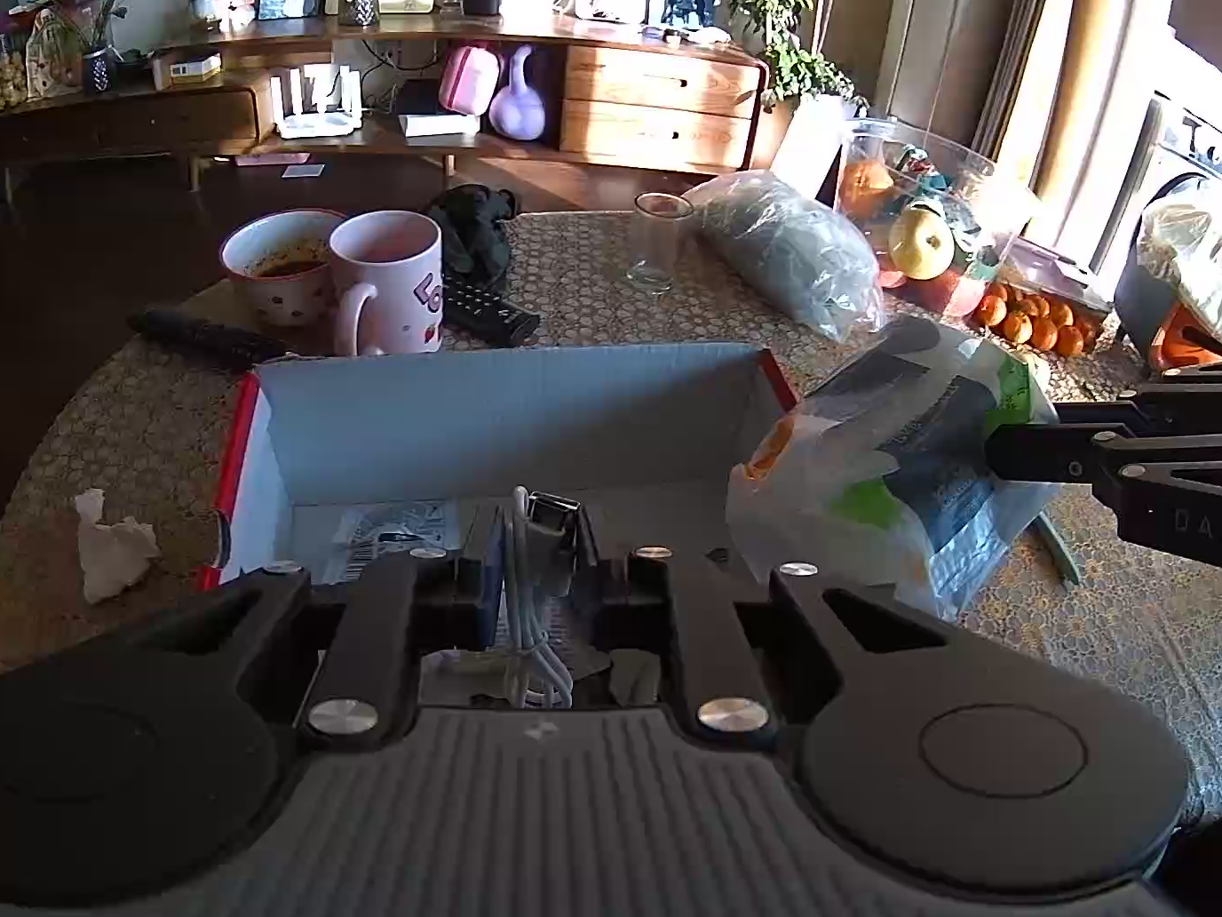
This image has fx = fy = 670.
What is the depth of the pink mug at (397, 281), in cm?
48.7
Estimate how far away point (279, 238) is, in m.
0.55
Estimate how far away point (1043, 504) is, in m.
0.18
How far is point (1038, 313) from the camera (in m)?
0.61
